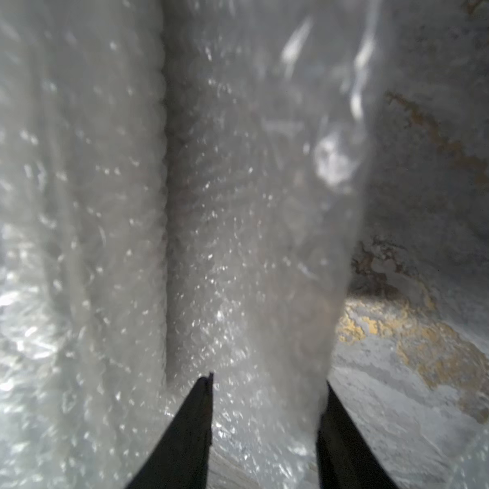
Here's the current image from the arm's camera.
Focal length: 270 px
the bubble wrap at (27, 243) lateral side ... left
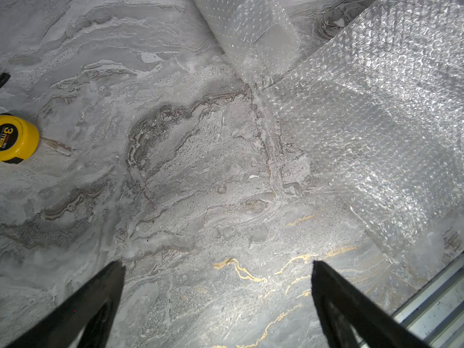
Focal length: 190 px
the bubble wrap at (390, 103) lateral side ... right
